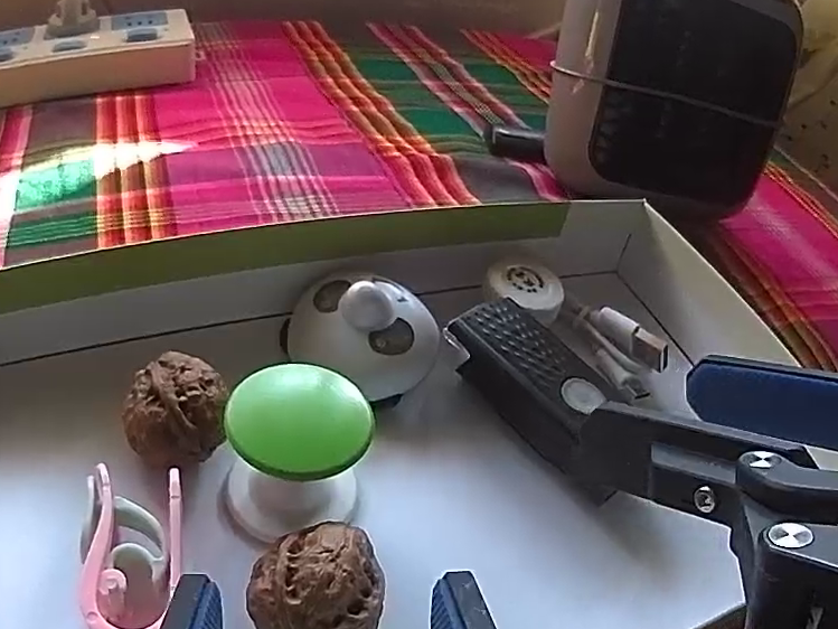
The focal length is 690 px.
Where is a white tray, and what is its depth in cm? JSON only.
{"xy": [40, 346], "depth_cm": 19.4}
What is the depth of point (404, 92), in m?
0.365
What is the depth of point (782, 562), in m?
0.075
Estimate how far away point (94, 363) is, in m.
0.199
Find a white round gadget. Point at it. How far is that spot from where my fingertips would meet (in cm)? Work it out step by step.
Where the fingertips would meet: at (322, 597), depth ~ 13.1 cm
White round gadget: at (364, 326), depth ~ 19.0 cm
Ahead = object depth - fingertip depth = 19.0 - 13.1 = 5.9 cm
Right of the fingertips ~ 1.1 cm
Down from the fingertips ~ -6.0 cm
Distance = sqrt(ahead**2 + right**2 + down**2) = sqrt(5.9**2 + 1.1**2 + (-6.0)**2) = 8.5 cm
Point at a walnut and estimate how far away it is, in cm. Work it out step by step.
Position in the image: (313, 583)
Edge pixels: (247, 590), (384, 590)
Size in the image = 384 - 247 = 137 px
Physical size ~ 2.7 cm
Depth = focal length * physical size / size in the image = 690 * 2.7 / 137 = 13.6 cm
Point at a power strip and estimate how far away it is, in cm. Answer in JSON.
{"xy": [146, 47], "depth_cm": 32.5}
